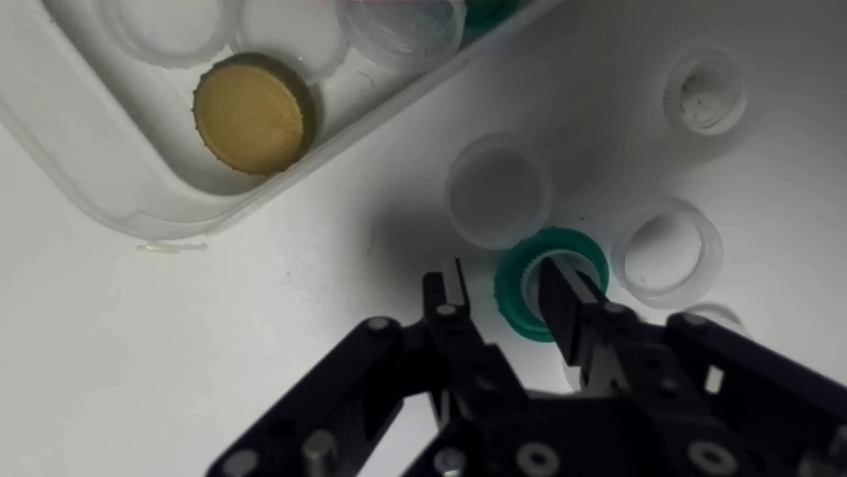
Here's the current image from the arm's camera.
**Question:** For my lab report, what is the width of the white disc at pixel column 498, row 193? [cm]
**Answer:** 4.1 cm wide.

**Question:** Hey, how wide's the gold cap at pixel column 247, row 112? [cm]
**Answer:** Probably around 3.9 cm.

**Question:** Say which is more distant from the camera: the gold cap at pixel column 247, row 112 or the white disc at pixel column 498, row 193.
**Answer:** The white disc lies farther out.

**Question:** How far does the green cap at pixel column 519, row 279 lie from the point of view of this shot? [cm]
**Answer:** I'd say 17.4 cm.

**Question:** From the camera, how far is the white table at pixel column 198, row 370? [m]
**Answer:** Depth: 0.183 m.

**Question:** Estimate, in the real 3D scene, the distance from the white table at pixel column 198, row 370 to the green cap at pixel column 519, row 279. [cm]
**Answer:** I'd say 13.3 cm.

